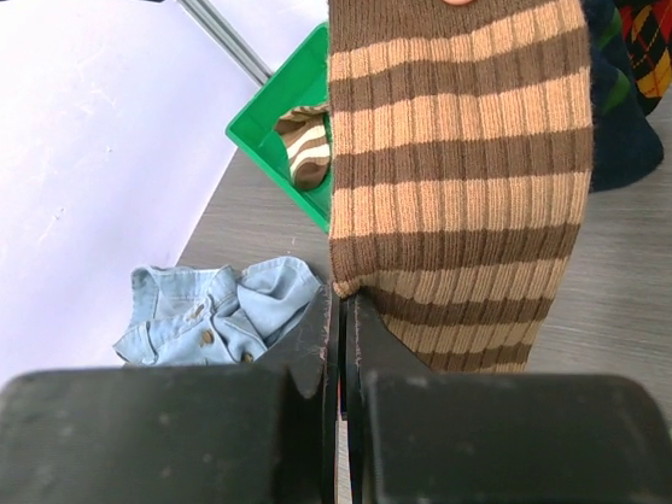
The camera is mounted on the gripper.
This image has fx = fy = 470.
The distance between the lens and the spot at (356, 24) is 0.132 metres.
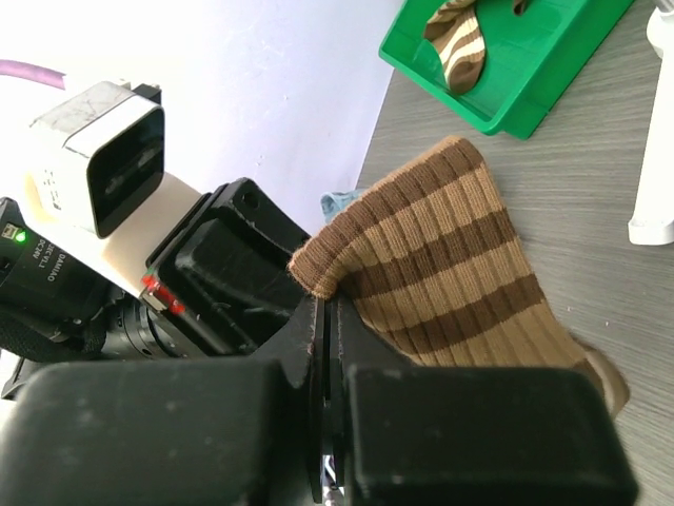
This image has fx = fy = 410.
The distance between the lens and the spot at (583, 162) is 0.387 metres.
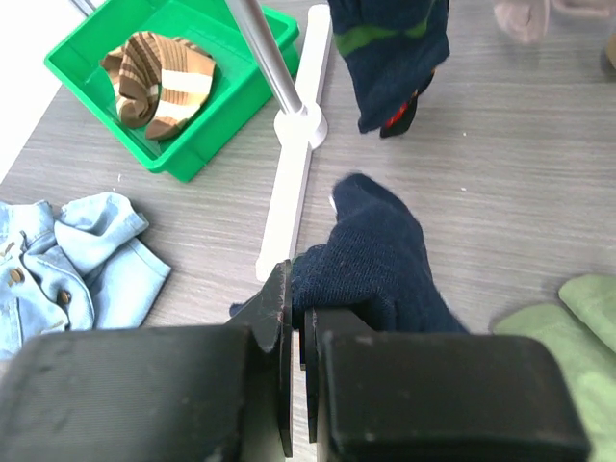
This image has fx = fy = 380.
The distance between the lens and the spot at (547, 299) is 0.305 metres.
